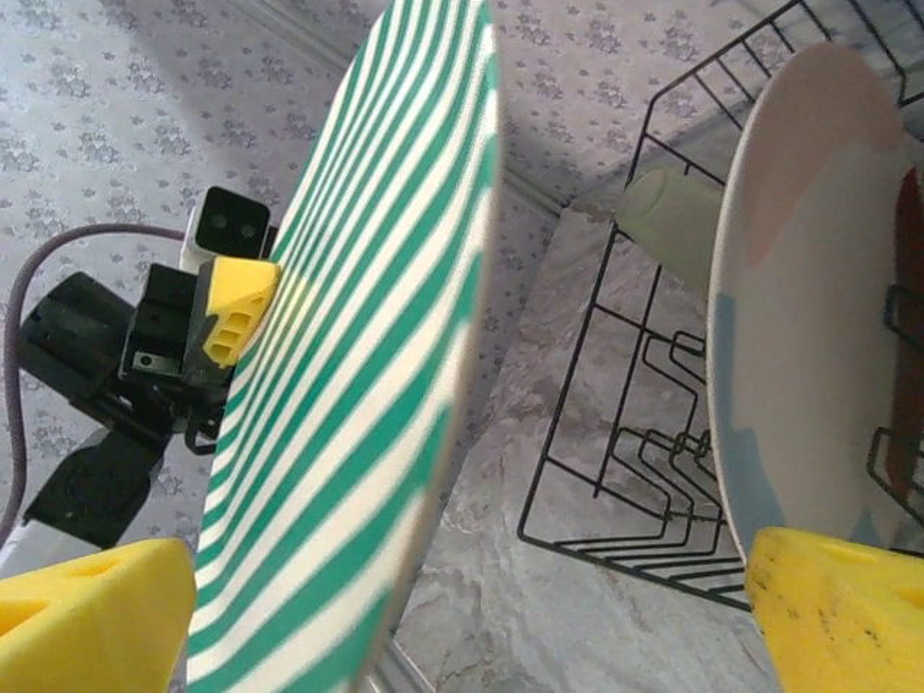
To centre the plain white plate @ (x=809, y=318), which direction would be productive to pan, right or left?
Right
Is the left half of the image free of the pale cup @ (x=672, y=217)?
Yes
